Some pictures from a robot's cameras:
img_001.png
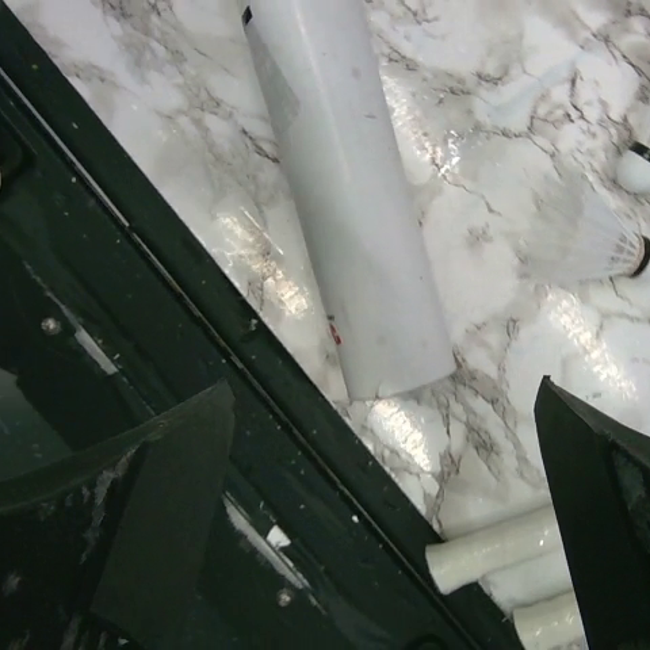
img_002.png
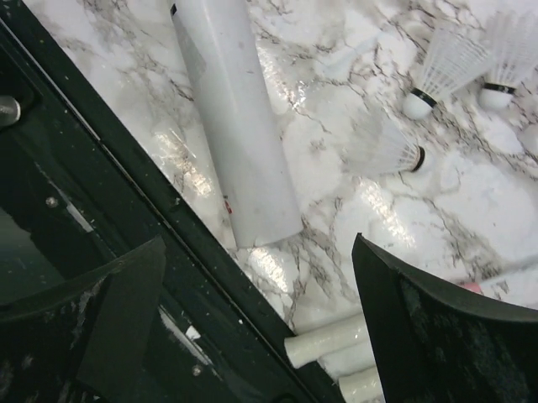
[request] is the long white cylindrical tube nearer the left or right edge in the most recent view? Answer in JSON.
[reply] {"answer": "right"}
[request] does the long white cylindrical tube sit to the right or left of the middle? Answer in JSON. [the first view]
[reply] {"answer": "right"}
